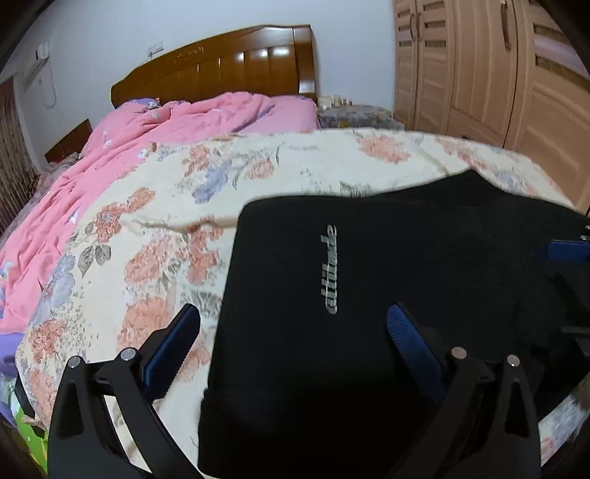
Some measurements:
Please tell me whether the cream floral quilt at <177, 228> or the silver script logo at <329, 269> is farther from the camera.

The cream floral quilt.

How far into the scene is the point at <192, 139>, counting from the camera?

Around 75.2 cm.

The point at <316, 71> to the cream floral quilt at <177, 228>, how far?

Around 173.9 cm.

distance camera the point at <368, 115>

Around 130.9 cm.

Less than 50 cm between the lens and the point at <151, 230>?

Yes.

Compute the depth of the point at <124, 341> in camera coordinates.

Around 16.9 cm.

